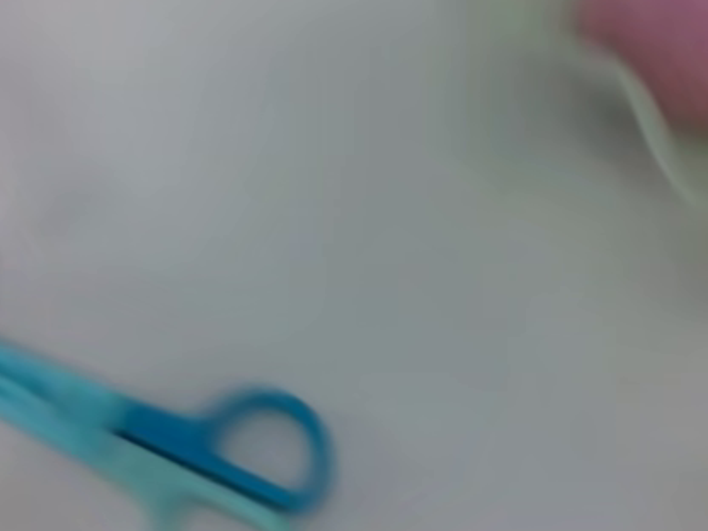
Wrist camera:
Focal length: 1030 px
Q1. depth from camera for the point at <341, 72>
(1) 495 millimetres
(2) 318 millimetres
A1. (2)

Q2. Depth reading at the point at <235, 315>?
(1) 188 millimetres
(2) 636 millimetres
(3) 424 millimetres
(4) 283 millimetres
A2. (4)

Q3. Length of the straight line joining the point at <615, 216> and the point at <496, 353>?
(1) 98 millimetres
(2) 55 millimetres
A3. (2)

